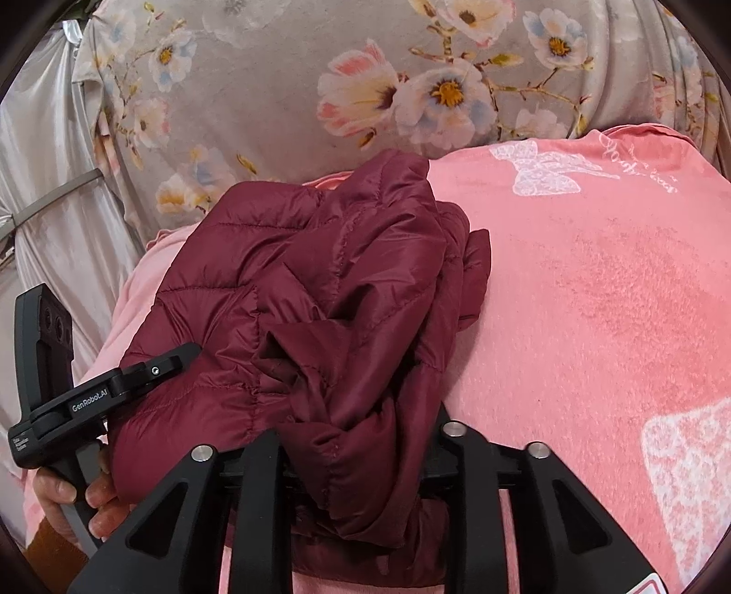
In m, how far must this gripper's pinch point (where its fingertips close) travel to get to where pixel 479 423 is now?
0.063

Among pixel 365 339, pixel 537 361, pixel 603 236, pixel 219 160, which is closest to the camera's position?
pixel 365 339

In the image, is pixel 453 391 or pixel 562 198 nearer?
pixel 453 391

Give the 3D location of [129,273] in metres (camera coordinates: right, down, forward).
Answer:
(-0.693, -0.094, 0.600)

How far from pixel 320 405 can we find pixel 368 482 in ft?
0.085

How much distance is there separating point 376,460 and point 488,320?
151 mm

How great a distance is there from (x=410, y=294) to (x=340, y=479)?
60 mm

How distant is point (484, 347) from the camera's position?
0.170m

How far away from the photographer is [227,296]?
6.73 inches

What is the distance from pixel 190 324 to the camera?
0.547 ft

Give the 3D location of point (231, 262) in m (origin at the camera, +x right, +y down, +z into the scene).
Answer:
(-0.093, -0.030, 0.177)

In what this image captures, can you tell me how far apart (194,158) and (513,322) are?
0.756 meters

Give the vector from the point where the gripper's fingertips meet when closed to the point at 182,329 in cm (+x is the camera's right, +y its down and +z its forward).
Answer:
(-13.0, -2.0, 3.7)

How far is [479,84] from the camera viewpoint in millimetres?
403

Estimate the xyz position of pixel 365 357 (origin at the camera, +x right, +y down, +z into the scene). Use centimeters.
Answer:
(-0.1, 1.5, 8.3)

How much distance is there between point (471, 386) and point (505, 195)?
297 millimetres

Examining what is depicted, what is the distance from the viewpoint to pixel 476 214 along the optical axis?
0.315 meters

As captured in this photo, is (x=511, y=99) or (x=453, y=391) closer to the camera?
(x=453, y=391)

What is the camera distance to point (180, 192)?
613 mm

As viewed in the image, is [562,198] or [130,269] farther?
[130,269]

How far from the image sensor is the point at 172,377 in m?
0.139

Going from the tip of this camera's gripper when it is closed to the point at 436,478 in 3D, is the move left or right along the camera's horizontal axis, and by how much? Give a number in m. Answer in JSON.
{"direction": "right", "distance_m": 0.017}

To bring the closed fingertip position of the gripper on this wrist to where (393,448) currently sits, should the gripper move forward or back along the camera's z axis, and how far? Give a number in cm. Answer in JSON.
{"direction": "back", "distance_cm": 5.9}

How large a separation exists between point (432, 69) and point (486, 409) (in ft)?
1.843

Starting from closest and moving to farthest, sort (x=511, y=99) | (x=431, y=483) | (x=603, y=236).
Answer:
(x=431, y=483) < (x=603, y=236) < (x=511, y=99)

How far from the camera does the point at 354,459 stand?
64 millimetres

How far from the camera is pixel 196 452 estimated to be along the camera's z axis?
0.203 feet
